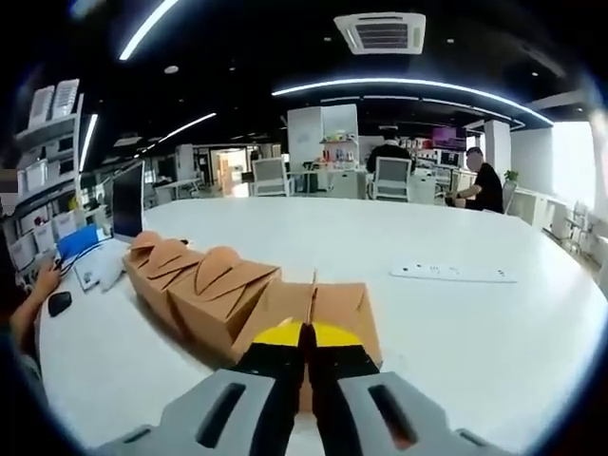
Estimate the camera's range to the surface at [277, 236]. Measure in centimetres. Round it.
54 centimetres
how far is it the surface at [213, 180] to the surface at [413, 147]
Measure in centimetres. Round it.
554 centimetres
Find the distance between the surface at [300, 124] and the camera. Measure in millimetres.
4877 millimetres
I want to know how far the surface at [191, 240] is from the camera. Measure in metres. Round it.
0.53 metres
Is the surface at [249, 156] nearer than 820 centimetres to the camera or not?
yes
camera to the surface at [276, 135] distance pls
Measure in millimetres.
4957 millimetres
